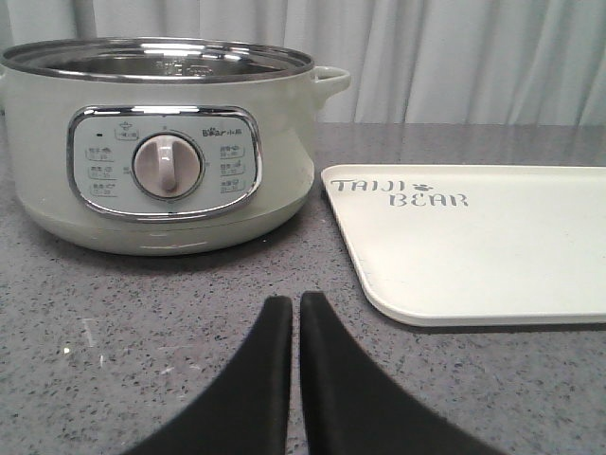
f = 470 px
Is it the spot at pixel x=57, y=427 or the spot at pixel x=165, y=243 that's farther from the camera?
the spot at pixel x=165, y=243

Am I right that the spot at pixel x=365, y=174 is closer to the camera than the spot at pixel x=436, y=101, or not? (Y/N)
Y

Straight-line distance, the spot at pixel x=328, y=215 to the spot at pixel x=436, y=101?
0.431 m

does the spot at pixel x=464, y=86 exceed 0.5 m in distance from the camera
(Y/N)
Y

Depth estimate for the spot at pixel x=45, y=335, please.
0.272 m

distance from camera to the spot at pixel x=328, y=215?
0.433 m

